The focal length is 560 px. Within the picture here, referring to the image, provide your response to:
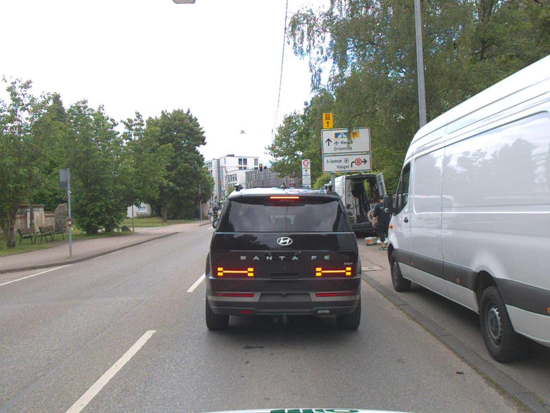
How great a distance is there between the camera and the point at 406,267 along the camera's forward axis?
9.05 meters

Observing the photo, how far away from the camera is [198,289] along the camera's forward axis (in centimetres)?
1018

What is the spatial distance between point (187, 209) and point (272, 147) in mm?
15803

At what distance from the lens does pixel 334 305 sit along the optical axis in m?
5.99

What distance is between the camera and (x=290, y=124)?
62666 mm

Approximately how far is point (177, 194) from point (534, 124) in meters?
55.3

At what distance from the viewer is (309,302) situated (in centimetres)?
593

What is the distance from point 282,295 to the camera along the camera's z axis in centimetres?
600

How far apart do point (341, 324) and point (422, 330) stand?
1023mm

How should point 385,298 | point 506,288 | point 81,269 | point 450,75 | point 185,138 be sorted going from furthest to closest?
point 185,138
point 450,75
point 81,269
point 385,298
point 506,288

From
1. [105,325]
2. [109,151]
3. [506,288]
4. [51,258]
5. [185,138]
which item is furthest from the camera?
[185,138]

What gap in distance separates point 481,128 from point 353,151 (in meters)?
17.2

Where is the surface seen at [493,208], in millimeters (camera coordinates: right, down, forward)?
(2117, 13, 5337)

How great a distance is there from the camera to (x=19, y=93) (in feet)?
72.4

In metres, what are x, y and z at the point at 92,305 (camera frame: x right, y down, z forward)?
(-2.90, 1.50, 8.89)

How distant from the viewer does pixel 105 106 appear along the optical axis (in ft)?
105

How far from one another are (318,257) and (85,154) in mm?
28152

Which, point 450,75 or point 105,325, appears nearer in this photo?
point 105,325

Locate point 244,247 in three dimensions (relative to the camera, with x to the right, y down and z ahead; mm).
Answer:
(-329, 420, 6025)

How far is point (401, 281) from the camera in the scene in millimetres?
9594

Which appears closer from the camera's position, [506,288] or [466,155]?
[506,288]

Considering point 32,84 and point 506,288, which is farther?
point 32,84

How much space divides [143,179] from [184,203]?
3619 centimetres
